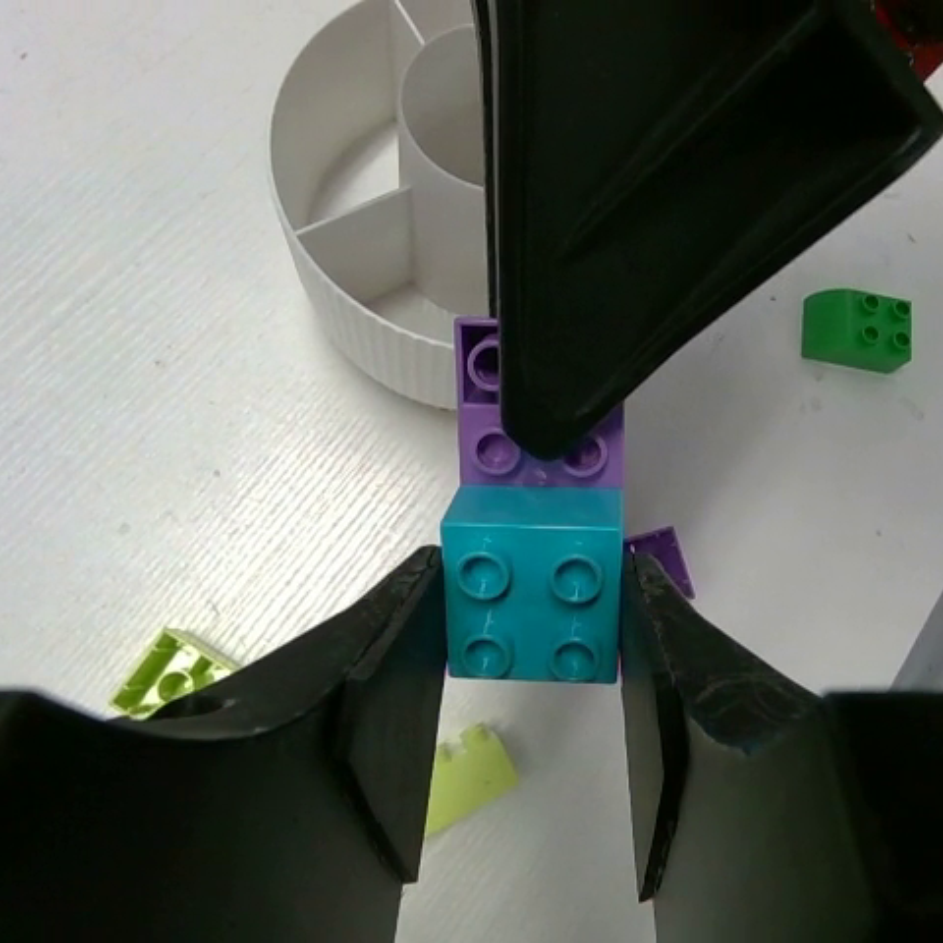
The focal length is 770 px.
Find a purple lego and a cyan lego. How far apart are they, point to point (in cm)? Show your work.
Purple lego: pixel (539, 474), depth ≈ 14.6 cm
Cyan lego: pixel (527, 586), depth ≈ 13.2 cm
Difference across the image ≈ 1.9 cm
Depth difference = 14.6 − 13.2 = 1.4 cm
Total distance = √(difference across the image² + depth difference²) = √(1.9² + 1.4²) = 2.4 cm
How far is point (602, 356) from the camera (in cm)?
12.6
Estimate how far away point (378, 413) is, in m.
0.334
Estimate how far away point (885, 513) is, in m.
0.367
